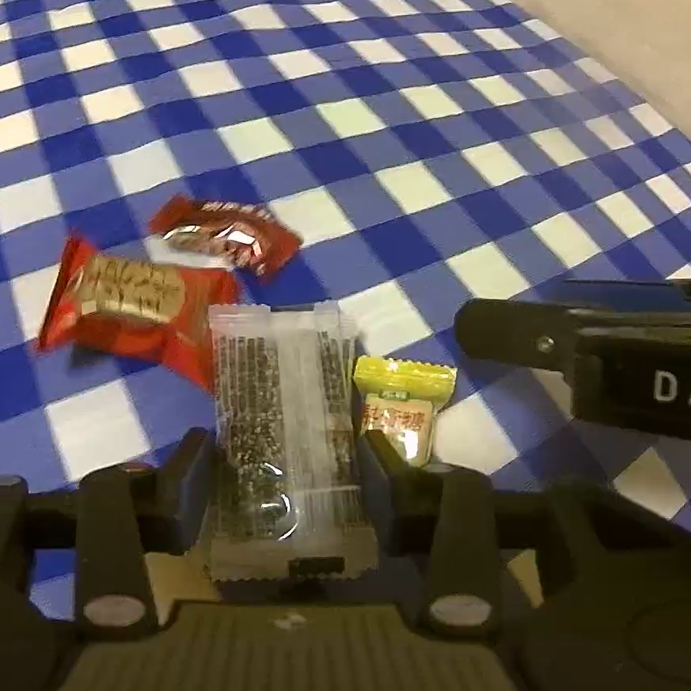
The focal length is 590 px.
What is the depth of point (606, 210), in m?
0.28
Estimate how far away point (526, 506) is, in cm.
8.7
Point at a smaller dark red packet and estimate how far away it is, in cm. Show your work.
Location: (244, 234)
Edge pixels: (161, 208), (294, 254)
Size in the image = √((294 - 161)² + (254 - 208)²) = 141 px
Physical size ≈ 5.8 cm
Depth = focal length × physical size / size in the image = 590 × 5.8 / 141 = 24.3 cm
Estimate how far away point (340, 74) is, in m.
0.32
